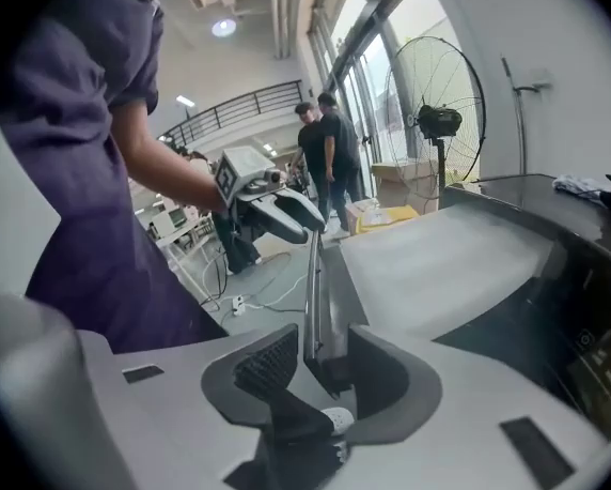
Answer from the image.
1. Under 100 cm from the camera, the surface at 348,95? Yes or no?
no
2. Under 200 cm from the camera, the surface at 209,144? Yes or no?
no
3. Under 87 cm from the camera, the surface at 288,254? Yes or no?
no
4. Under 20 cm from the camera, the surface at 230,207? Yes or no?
no
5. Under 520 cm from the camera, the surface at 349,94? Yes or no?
yes
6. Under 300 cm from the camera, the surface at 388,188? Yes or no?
yes
